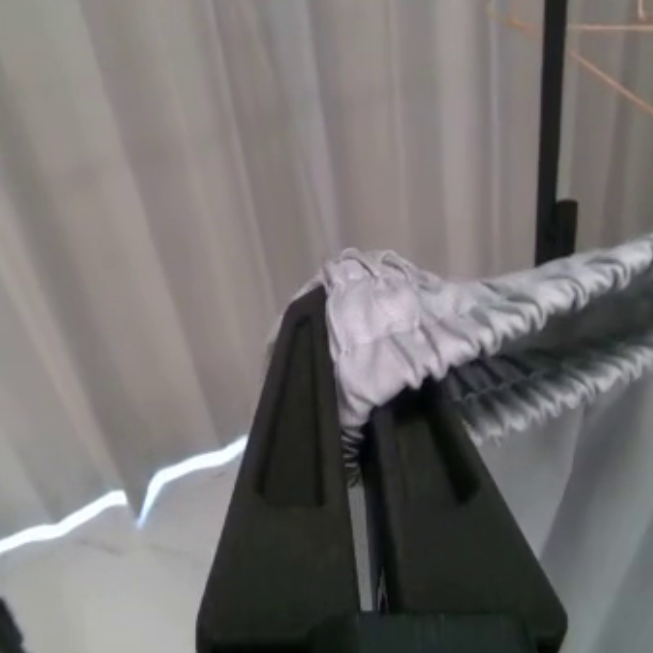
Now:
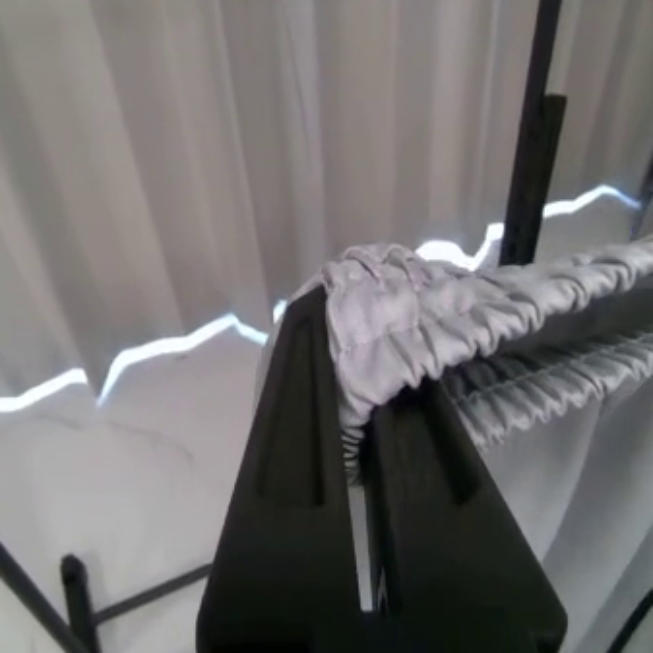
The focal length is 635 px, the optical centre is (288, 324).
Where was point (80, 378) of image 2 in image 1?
[119, 500]
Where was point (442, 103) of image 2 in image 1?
[456, 211]
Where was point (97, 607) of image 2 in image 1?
out of view
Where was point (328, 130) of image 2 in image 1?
[349, 244]
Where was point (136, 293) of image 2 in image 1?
[172, 412]
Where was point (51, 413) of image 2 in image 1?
[91, 539]
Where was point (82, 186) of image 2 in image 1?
[118, 313]
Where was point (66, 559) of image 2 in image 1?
out of view
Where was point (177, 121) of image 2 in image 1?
[206, 246]
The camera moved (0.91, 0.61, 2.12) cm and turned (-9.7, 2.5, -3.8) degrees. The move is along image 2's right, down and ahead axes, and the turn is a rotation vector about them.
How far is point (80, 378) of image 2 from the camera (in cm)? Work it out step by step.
Match in image 1: (119, 500)
Lens distortion: small
Without the rotation = (119, 500) rotated by (9.7, -2.5, 3.8) degrees = (87, 378)
Disparity in x = 87 - 80 = 7 px, too small to triangulate
Depth ≈ 136.8 cm
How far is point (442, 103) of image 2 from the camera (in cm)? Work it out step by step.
Match in image 1: (456, 211)
Lens distortion: small
Without the rotation = (456, 211) rotated by (9.7, -2.5, 3.8) degrees = (444, 109)
Disparity in y = 109 - 103 = 6 px, too small to triangulate
Depth ≈ 140.9 cm
